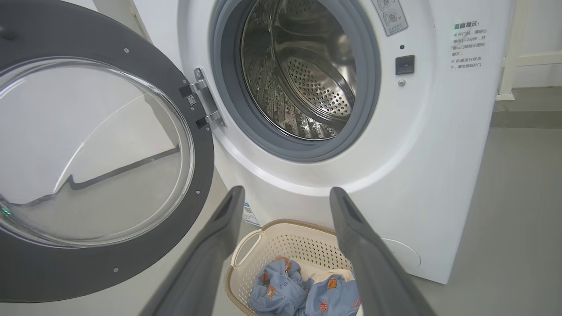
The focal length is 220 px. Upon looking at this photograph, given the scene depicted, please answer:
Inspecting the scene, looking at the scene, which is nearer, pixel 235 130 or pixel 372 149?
pixel 372 149

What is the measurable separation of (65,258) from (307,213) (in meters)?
0.466

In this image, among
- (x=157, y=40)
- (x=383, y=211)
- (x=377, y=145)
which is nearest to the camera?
(x=377, y=145)

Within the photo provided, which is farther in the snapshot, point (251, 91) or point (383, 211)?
point (251, 91)

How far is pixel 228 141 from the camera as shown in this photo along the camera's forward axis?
574mm

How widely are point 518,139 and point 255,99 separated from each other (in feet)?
3.234

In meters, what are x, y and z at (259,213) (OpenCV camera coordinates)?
(-0.065, 0.124, 0.691)

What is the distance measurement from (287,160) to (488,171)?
2.285 ft

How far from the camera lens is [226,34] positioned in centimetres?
40.6

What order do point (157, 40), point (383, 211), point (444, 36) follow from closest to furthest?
1. point (444, 36)
2. point (383, 211)
3. point (157, 40)

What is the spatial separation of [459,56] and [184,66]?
1.614ft

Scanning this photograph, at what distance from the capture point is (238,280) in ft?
1.664

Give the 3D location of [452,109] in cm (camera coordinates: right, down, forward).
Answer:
(21.3, -8.0, 26.3)

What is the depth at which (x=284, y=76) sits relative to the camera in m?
0.771

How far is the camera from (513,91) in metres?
0.878

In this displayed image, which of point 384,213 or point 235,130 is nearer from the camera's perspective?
point 384,213

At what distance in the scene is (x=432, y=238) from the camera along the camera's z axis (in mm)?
393

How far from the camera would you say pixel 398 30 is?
0.853ft

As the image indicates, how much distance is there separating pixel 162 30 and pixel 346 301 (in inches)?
25.36

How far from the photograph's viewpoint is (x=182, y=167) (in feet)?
1.652

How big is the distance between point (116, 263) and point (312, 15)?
29.91 inches

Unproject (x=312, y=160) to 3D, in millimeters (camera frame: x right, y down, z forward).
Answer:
(70, -29, 462)

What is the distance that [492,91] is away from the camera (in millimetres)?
231
